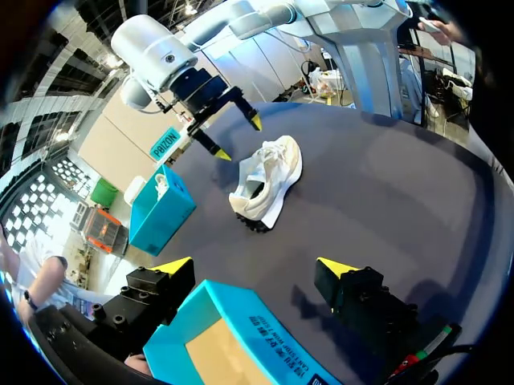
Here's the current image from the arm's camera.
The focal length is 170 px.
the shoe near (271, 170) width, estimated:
13.7 cm
